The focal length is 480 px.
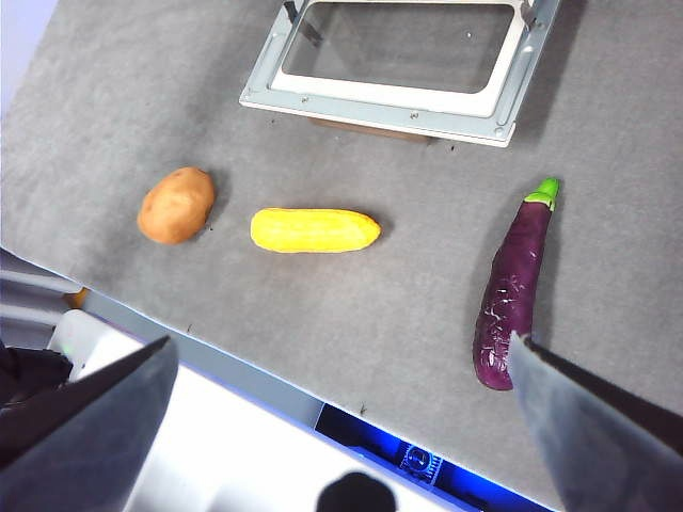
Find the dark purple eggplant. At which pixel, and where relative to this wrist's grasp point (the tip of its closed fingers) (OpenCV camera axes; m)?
(514, 282), offset (0.121, -0.009, 0.233)

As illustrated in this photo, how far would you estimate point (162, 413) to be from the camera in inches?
4.63

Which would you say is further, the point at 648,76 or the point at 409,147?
the point at 409,147

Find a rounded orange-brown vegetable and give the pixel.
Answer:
[176, 204]

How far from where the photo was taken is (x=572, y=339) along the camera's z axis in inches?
14.35

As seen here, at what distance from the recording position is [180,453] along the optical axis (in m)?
0.491

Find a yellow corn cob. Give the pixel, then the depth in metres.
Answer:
(315,228), 0.441 metres

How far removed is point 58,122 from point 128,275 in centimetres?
31.9

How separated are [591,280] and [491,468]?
0.534ft

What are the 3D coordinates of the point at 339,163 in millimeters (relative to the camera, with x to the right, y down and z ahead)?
(-11, -94, 495)

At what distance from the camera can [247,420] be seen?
47.0cm

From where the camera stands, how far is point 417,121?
415mm

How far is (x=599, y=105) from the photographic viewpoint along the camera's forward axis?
0.398m

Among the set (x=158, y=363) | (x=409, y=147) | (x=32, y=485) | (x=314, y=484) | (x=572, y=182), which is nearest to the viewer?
(x=32, y=485)

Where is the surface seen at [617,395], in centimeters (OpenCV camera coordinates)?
(5.5, 2.9, 9.9)

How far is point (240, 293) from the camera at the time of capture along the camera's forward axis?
50.6cm

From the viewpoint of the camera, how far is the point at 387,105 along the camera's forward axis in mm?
434

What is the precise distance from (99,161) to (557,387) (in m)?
0.694

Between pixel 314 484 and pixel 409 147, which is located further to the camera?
pixel 409 147

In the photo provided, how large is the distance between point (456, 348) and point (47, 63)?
797 mm
